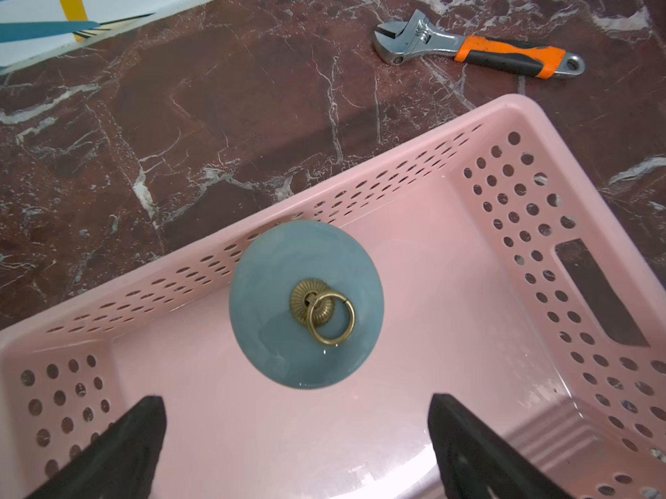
### Please report the left/right offset of the basket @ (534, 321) from the gripper.
right by 19.2 cm

### How far forward is the basket, measured from the fingertips along where the gripper points?
11.4 cm

